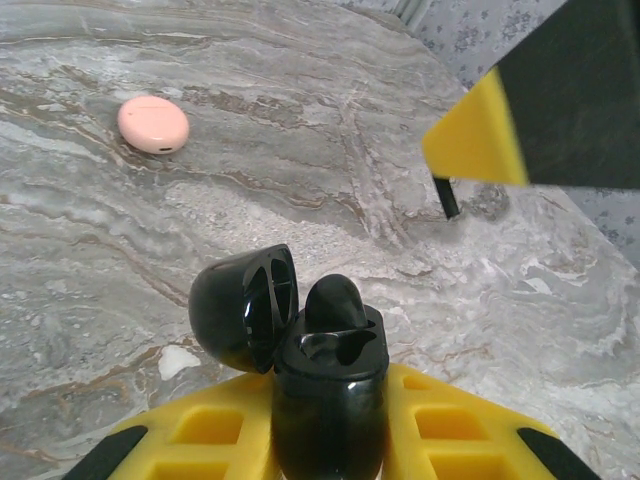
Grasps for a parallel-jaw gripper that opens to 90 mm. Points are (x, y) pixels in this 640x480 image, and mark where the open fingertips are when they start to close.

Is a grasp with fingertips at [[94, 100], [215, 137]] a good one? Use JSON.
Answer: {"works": true}

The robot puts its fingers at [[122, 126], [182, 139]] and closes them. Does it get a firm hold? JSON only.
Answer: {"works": false, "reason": "too_narrow"}

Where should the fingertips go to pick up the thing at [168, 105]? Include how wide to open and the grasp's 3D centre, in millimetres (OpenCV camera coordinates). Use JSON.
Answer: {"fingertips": [[101, 122], [201, 143]], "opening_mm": 71, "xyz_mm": [-130, -81, 296]}

